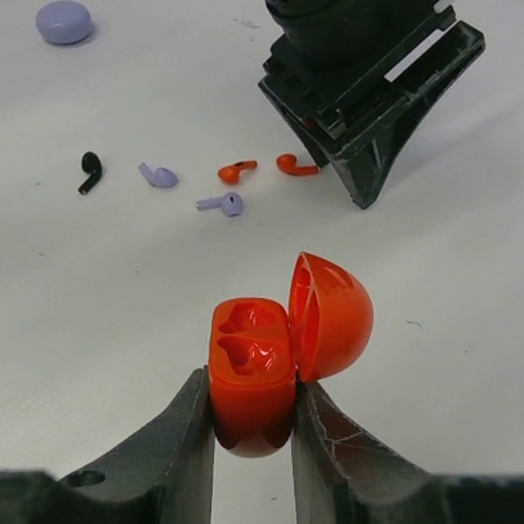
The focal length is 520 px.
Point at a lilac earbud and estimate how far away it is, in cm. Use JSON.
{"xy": [162, 178], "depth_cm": 37.1}
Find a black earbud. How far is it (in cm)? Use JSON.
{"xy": [92, 165], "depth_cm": 37.7}
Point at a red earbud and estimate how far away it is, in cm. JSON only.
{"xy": [286, 162], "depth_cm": 38.4}
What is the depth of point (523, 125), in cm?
42.3
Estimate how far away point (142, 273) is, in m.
0.335
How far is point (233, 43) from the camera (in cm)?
47.8
